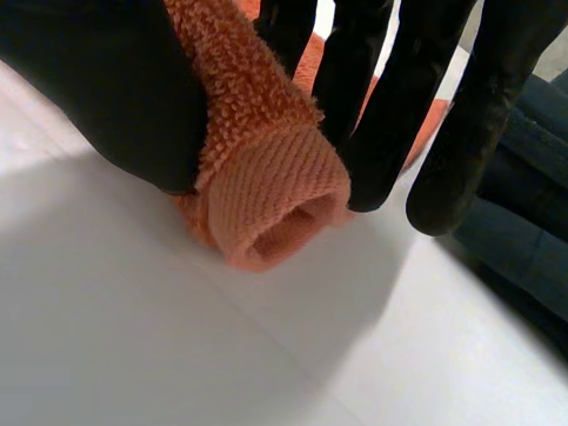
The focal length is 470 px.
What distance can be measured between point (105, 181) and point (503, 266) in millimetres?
141

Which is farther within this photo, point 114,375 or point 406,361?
point 406,361

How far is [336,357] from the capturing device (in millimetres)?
119

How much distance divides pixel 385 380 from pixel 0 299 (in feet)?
0.302

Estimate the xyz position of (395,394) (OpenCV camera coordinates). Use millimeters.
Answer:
(29, 48, 120)

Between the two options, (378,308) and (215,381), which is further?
(378,308)

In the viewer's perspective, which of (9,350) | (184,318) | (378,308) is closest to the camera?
(9,350)

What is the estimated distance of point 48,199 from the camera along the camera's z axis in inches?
4.26

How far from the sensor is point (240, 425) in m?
0.094

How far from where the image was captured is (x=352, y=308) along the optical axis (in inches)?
5.25

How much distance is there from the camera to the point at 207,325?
0.350ft

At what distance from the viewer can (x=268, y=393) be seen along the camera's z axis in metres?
0.102

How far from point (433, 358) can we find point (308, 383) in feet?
0.153

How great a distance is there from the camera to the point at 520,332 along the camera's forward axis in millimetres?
164

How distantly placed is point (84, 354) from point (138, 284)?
2.0 centimetres

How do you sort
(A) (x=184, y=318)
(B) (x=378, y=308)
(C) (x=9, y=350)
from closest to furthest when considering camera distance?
(C) (x=9, y=350)
(A) (x=184, y=318)
(B) (x=378, y=308)

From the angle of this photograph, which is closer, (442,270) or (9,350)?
(9,350)

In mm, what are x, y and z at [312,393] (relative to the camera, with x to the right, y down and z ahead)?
(7, 42, 108)

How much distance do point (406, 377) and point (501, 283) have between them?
0.230 feet

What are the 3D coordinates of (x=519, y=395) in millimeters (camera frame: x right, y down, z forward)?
(75, 58, 143)

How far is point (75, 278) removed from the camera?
0.098m

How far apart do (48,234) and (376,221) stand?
0.106 m

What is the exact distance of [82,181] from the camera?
0.383 feet
